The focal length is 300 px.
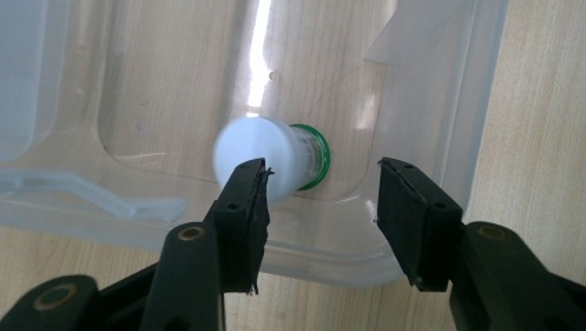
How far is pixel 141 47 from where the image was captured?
0.18m

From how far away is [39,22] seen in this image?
185 mm

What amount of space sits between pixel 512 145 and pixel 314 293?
0.16 metres

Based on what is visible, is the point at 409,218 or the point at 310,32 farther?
the point at 310,32

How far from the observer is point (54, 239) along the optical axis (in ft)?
0.64

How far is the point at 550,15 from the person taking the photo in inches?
7.12

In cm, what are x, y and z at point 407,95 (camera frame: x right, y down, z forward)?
(7.0, -4.3, 18.5)

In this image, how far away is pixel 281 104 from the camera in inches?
7.34

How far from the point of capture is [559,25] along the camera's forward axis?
181mm

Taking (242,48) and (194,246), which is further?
(242,48)

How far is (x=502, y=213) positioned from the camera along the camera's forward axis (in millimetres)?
189

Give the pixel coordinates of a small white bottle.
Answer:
(267, 162)

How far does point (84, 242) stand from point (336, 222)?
16.3 centimetres

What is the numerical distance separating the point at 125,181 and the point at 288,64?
0.13m

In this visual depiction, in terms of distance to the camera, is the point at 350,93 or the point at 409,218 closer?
the point at 409,218

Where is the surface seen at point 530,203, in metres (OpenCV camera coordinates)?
(0.150, 0.024, 0.189)

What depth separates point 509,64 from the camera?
0.601 feet

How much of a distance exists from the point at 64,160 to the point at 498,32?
0.28m
